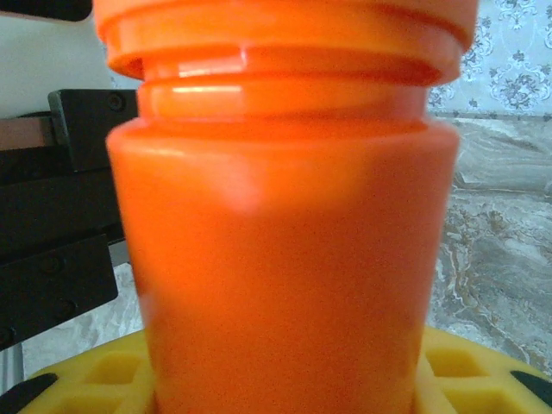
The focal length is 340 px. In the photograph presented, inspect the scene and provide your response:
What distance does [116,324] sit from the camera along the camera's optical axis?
514 millimetres

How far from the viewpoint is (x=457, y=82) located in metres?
0.475

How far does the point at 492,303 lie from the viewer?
295mm

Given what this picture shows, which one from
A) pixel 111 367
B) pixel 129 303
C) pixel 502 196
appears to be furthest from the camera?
pixel 129 303

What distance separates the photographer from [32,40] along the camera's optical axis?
9.3 cm

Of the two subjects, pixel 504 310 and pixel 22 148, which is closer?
pixel 22 148

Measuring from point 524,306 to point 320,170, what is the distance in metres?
0.328

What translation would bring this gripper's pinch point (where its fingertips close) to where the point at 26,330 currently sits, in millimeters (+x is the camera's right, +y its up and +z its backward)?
(-73, 0, -2)

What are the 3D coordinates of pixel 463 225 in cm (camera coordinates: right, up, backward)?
(20.2, -2.0, -36.3)

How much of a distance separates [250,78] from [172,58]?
12 mm

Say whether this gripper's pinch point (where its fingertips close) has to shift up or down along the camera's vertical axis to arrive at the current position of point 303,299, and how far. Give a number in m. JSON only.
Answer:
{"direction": "up", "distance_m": 0.023}

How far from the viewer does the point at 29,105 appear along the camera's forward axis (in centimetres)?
10.4

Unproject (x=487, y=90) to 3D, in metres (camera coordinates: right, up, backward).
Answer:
(0.287, 0.158, -0.454)

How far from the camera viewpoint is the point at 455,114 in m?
0.505

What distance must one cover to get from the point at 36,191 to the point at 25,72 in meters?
0.036

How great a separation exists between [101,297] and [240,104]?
0.098 m

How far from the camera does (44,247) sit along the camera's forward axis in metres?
0.099

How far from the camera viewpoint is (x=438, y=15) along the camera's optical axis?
1.73 inches

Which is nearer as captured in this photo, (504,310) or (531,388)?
(531,388)

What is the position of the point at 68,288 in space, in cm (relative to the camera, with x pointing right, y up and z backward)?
(-6.6, -2.6, -10.5)

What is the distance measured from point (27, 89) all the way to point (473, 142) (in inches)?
19.10

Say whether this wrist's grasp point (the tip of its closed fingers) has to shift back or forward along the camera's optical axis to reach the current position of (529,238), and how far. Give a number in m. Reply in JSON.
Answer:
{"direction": "forward", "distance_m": 0.228}

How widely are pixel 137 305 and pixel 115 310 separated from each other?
0.164ft

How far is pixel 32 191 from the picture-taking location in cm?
9.4

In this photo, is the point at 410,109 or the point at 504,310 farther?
the point at 504,310

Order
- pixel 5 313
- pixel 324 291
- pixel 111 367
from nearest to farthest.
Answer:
pixel 324 291, pixel 111 367, pixel 5 313

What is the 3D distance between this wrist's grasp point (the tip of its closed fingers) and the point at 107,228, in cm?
6.8
